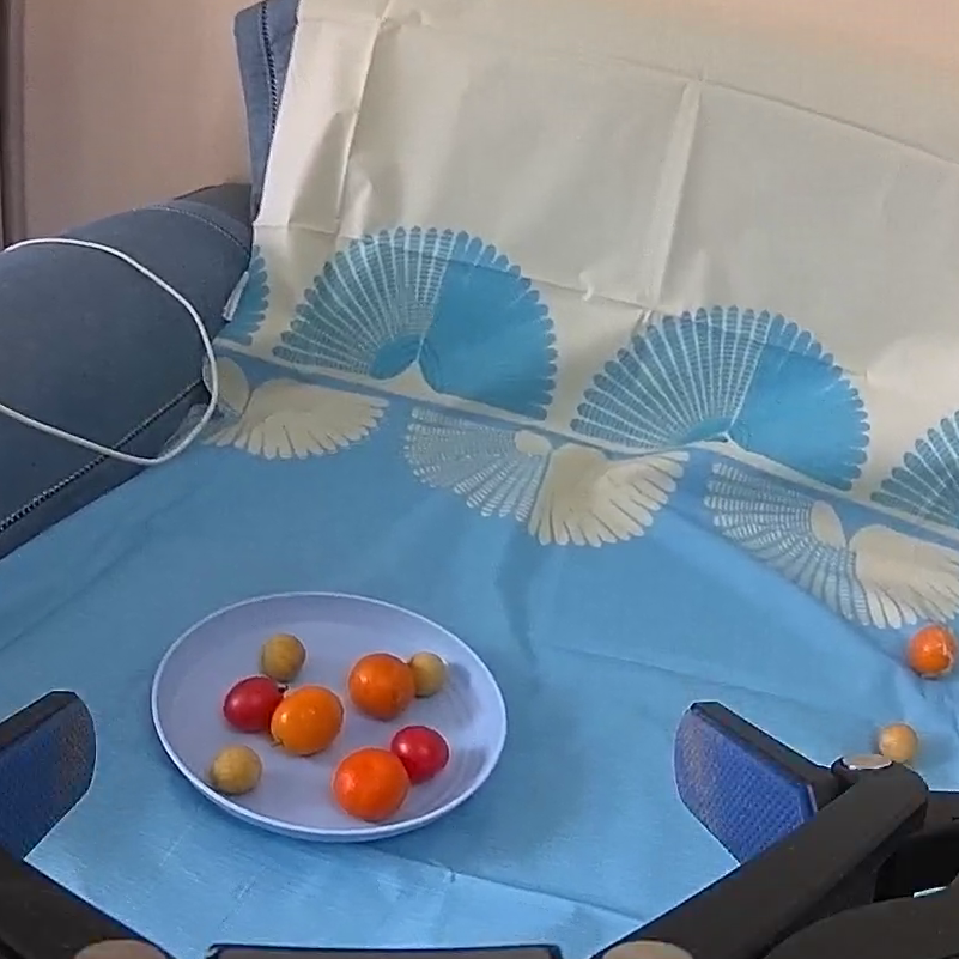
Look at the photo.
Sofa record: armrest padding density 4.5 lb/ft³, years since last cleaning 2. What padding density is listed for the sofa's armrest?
4.5 lb/ft³
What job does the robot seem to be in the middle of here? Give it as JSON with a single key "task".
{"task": "apparently picking up small round fruit-like items and gathering them on a plate"}
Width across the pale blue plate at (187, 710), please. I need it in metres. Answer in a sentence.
The physical width of the pale blue plate at (187, 710) comes out to 0.193 meters.
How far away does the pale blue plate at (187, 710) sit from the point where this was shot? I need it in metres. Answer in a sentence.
From the viewpoint of this photo, the pale blue plate at (187, 710) is 0.472 meters away.
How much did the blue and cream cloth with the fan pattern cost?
I can't tell the cloth's price from a photo.
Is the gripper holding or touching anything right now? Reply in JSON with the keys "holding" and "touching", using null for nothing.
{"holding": null, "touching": null}
